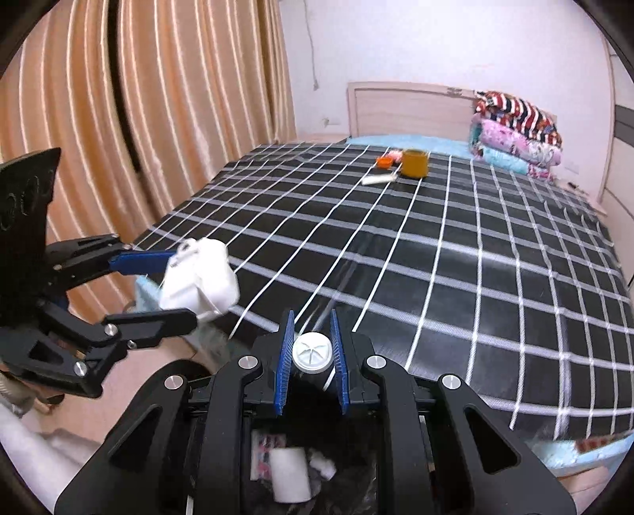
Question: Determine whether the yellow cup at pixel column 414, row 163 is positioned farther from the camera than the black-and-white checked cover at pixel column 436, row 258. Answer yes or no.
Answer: Yes.

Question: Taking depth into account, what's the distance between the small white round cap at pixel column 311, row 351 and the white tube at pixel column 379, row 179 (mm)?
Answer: 304

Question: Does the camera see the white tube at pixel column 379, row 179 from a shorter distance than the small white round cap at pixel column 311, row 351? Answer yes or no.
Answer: No.

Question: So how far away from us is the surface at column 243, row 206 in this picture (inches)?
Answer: 13.5

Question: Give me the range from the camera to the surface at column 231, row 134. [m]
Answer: 1.364

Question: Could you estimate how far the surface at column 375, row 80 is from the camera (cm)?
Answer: 140.3

